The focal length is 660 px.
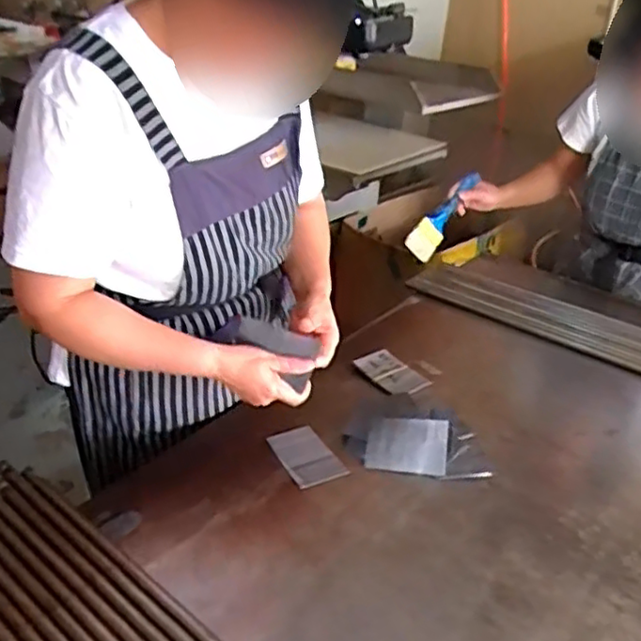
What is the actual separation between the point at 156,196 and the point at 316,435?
399mm

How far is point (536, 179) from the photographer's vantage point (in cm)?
145.9

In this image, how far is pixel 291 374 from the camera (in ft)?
2.756

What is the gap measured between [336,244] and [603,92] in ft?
3.050

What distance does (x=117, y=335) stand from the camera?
797mm

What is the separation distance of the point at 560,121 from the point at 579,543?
960 mm

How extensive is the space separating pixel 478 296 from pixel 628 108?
1.557ft

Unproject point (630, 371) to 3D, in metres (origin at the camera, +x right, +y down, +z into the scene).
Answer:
(0.583, 0.096, 1.241)

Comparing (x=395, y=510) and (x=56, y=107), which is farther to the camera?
(x=395, y=510)

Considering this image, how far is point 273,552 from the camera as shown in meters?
0.772

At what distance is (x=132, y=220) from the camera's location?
0.786m

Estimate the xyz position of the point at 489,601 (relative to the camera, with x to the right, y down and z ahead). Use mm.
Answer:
(187, 311, 734)

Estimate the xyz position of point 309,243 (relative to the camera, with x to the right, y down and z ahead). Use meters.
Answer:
(-0.016, -0.113, 0.974)

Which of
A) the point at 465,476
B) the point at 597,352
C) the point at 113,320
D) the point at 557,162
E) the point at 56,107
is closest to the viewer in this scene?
the point at 56,107

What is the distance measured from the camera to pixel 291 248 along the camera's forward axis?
3.179ft

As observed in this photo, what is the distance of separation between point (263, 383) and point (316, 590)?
248 millimetres

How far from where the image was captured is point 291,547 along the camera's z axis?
78.1 centimetres

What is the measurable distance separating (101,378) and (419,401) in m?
0.464

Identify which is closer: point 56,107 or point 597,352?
point 56,107

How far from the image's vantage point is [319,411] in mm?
982

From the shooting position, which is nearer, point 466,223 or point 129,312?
point 129,312

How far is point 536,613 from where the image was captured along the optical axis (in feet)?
2.388

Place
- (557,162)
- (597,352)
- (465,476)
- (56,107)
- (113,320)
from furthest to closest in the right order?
1. (557,162)
2. (597,352)
3. (465,476)
4. (113,320)
5. (56,107)
